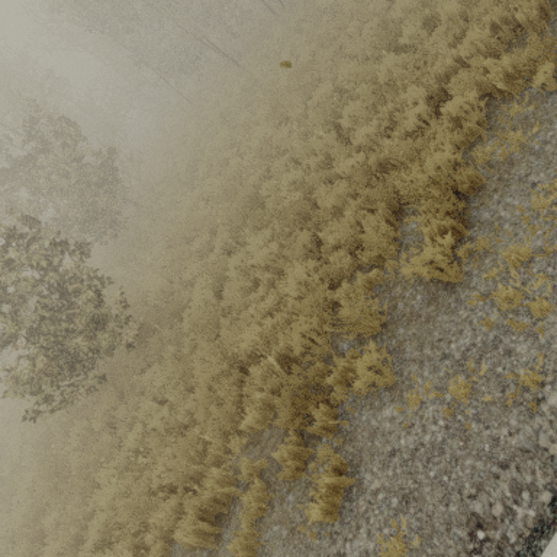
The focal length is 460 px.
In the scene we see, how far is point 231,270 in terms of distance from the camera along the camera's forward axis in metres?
8.60

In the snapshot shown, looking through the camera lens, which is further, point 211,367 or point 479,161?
point 211,367

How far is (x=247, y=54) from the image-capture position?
19.3 m

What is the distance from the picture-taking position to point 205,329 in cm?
883

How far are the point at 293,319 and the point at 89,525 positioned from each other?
5209 mm

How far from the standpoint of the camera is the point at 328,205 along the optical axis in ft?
23.5

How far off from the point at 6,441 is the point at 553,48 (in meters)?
17.4

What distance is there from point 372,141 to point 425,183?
8.60 feet

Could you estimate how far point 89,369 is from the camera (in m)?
10.4

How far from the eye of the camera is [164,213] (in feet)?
49.4

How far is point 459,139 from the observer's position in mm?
5633

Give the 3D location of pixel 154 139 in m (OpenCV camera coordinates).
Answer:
(-7.37, -8.43, 27.77)

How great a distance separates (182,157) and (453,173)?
1567 cm

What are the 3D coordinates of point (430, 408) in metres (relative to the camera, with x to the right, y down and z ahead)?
(1.41, 1.17, 4.32)

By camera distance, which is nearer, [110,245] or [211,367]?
[211,367]

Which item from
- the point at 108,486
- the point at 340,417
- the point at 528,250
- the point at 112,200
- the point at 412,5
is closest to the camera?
the point at 528,250

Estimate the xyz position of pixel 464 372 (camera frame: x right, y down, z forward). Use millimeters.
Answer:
(1701, 829, 4201)

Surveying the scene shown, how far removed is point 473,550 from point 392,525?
71 centimetres

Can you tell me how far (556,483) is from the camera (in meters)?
3.19

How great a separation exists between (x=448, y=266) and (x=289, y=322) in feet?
9.30

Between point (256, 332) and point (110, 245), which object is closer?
point (256, 332)

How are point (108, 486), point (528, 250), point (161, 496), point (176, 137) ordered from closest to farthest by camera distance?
point (528, 250), point (161, 496), point (108, 486), point (176, 137)

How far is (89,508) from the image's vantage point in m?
8.68
